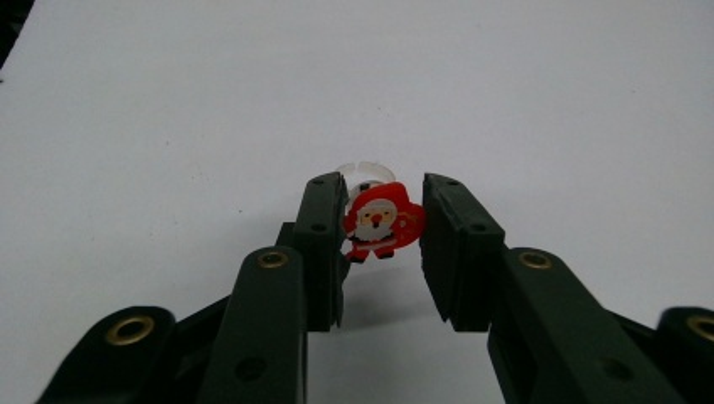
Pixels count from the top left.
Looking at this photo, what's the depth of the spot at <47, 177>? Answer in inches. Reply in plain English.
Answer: Relative to the camera, the spot at <47, 177> sits at a depth of 5.7 in.
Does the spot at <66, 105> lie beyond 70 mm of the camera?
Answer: yes
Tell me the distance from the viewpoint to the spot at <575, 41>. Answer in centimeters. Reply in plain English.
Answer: The distance between the lens and the spot at <575, 41> is 20.9 cm.
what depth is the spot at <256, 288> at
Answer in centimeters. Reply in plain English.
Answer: The estimated depth of the spot at <256, 288> from the camera is 6.5 cm.
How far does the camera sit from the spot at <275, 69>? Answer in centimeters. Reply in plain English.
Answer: In this image, the depth of the spot at <275, 69> is roughly 18.6 cm.
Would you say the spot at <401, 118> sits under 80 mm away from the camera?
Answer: no
